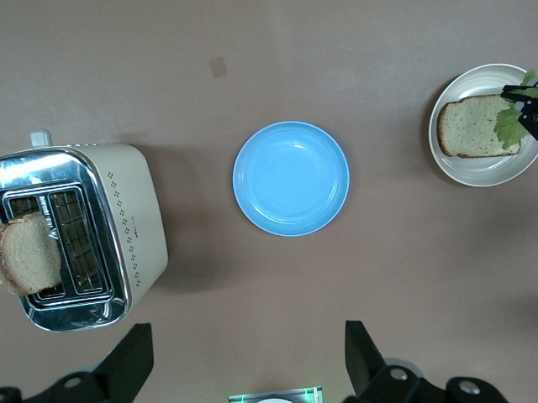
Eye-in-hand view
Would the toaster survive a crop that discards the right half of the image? yes
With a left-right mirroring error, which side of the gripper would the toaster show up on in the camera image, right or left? right
